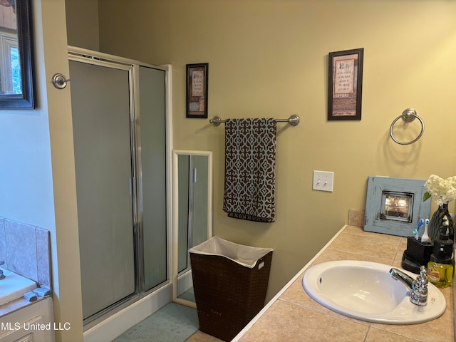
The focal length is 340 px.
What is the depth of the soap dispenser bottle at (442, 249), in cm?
123.8
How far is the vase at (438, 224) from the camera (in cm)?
134.2
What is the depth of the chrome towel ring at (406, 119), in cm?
173.9
